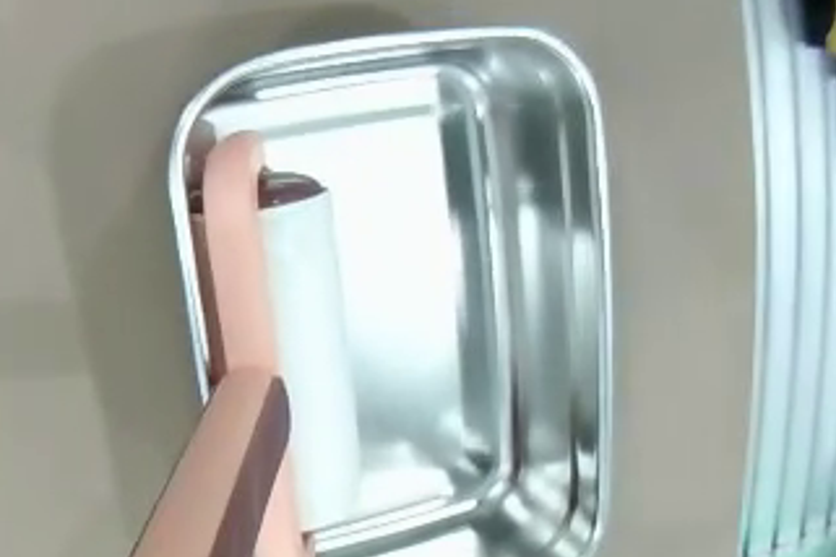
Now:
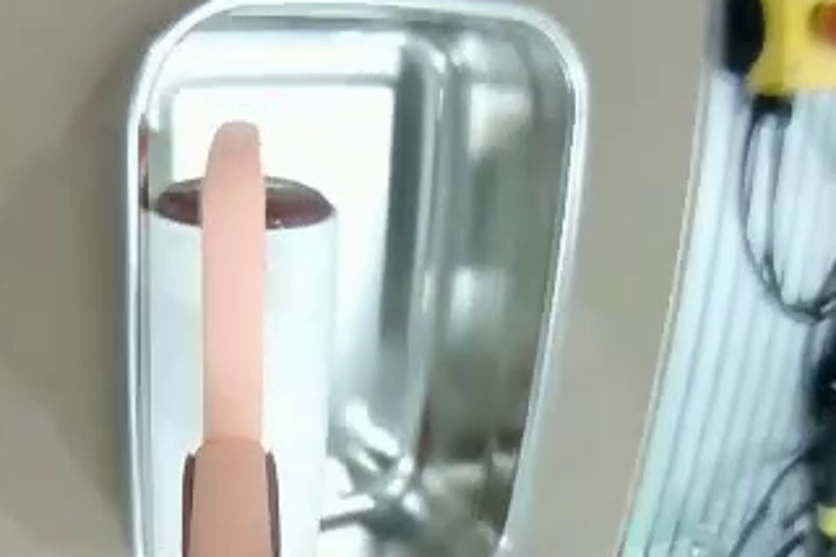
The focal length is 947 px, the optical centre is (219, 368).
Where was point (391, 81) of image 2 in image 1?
[434, 109]
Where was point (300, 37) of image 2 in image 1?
[339, 84]
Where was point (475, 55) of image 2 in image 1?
[501, 73]
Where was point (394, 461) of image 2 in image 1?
[493, 465]
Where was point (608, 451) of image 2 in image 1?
[715, 431]
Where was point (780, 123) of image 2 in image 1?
out of view
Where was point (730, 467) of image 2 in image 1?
out of view
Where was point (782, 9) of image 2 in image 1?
out of view
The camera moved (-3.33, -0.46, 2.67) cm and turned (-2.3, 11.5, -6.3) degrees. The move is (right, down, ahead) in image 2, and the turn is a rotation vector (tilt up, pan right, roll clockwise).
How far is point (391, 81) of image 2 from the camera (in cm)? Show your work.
Same point in image 1: (434, 109)
Lens distortion: too large to triangulate
Estimated depth ~ 27.7 cm
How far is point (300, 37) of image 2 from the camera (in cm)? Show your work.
Same point in image 1: (339, 84)
Lens distortion: too large to triangulate
Estimated depth ~ 26.0 cm
